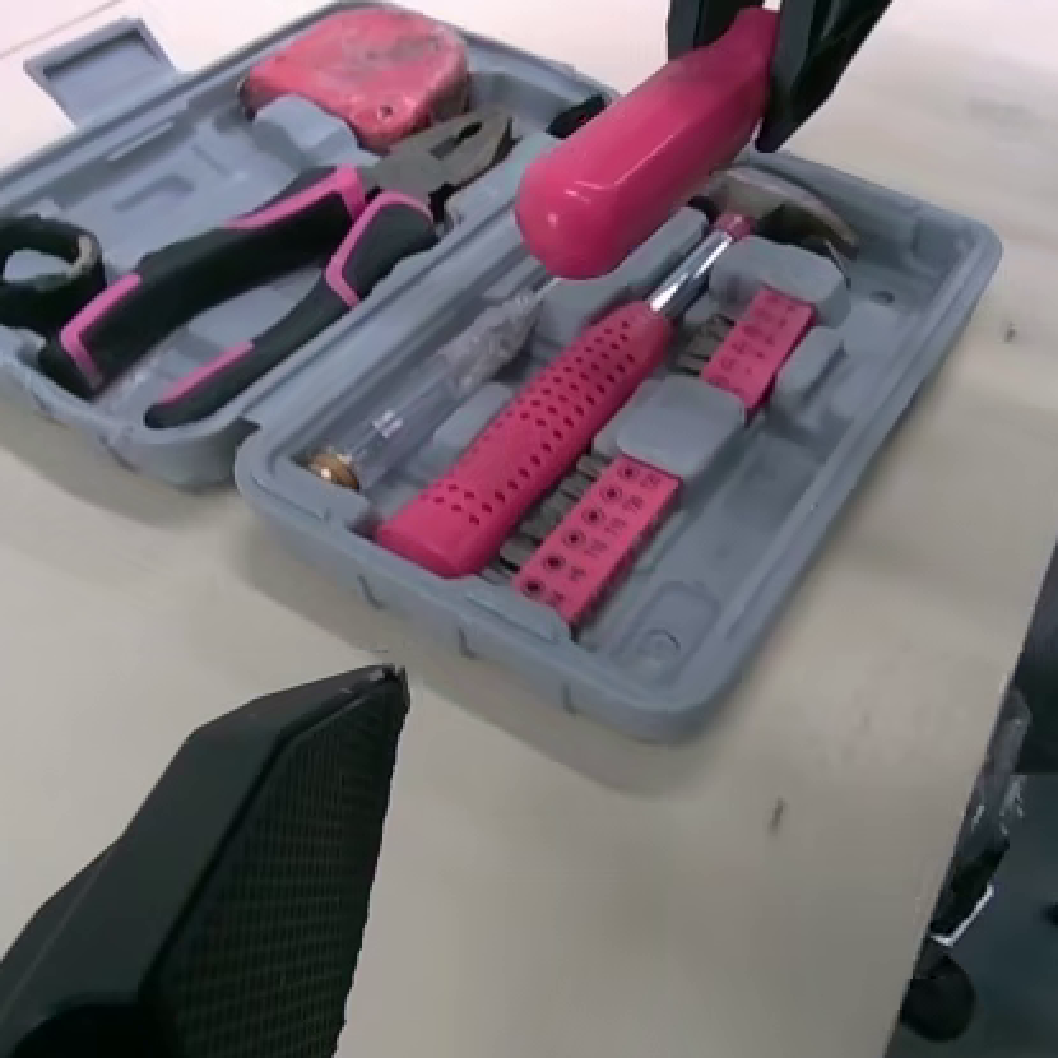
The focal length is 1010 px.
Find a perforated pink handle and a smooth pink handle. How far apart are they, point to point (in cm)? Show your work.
Perforated pink handle: at (455, 523), depth ≈ 20.8 cm
Smooth pink handle: at (613, 179), depth ≈ 17.9 cm
Gap in the image plane ≈ 6.8 cm
Depth gap = 20.8 - 17.9 = 2.9 cm
Total distance = sqrt(gap in the image plane^2 + depth gap^2) = sqrt(6.8^2 + 2.9^2) = 7.4 cm
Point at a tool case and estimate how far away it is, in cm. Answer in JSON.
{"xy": [166, 159], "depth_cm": 28.8}
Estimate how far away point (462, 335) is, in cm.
24.4
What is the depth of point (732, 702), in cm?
19.9
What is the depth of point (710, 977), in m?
0.170
